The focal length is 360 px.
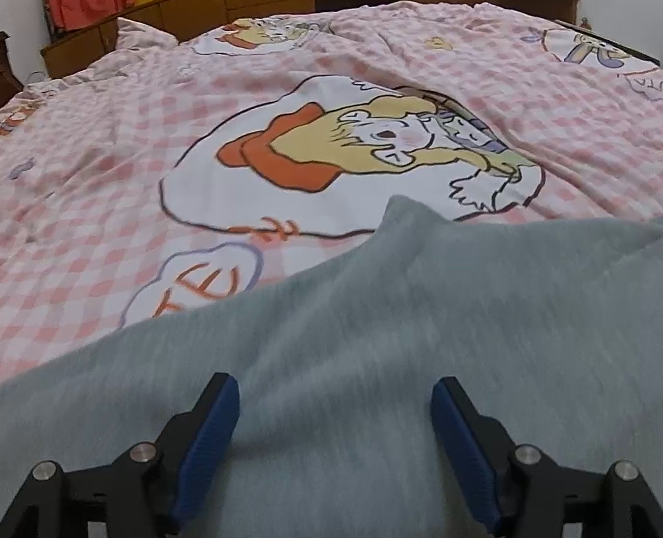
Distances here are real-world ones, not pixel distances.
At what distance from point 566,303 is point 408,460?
0.336 ft

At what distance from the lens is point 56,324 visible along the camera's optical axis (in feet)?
0.571

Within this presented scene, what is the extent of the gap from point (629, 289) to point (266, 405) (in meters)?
0.183

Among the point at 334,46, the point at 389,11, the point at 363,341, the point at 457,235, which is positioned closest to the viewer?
the point at 363,341

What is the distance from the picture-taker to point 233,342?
124 millimetres

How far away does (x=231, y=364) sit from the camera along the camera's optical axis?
0.390 feet

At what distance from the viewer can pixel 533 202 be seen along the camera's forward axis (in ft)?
0.712

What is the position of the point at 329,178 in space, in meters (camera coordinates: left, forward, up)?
(0.001, 0.232, 0.059)

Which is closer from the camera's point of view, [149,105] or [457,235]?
[457,235]

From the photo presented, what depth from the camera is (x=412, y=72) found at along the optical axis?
42.9cm

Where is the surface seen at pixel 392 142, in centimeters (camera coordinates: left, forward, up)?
(-4.7, 26.7, 9.9)

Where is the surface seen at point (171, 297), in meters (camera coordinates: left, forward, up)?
(0.080, 0.168, -0.014)

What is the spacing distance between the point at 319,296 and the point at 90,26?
2.358 metres

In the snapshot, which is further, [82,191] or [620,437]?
[82,191]

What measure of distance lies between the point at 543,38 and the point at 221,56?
0.655 m

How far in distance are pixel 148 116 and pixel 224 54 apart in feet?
0.992

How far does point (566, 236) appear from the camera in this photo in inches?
6.32

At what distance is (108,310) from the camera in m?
0.176

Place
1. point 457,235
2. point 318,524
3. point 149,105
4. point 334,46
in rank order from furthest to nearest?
point 334,46, point 149,105, point 457,235, point 318,524

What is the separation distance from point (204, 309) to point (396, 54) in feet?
1.707

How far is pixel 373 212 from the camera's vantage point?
0.669ft

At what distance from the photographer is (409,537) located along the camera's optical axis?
8.9 centimetres

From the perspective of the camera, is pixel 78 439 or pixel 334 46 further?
pixel 334 46
